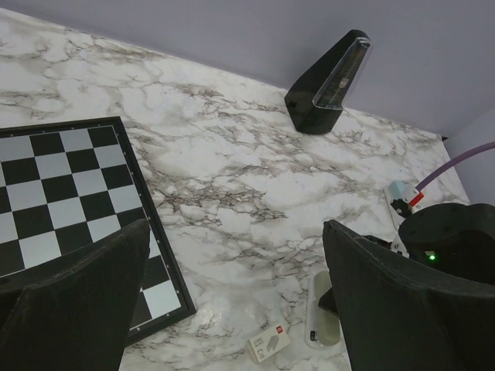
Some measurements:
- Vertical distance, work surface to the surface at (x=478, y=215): 12 inches
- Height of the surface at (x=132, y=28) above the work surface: 1 inch
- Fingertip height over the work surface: 11 inches
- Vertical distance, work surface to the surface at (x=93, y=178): 1 inch
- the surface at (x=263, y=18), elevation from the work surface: 5 inches
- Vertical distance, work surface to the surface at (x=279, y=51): 3 inches
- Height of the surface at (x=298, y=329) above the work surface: 0 inches
